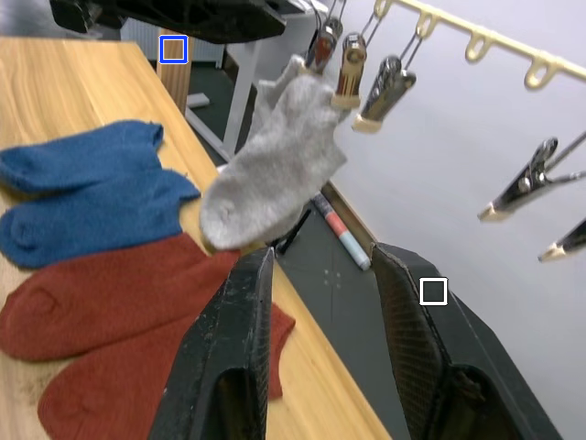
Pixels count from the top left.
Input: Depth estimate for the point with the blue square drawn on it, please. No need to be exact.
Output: The point with the blue square drawn on it sits 510 millimetres from the camera.
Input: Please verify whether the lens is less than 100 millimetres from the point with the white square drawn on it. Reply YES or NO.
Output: YES
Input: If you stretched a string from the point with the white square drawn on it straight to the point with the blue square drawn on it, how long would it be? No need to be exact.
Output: The real-world distance between the point with the white square drawn on it and the point with the blue square drawn on it is approximately 544 millimetres.
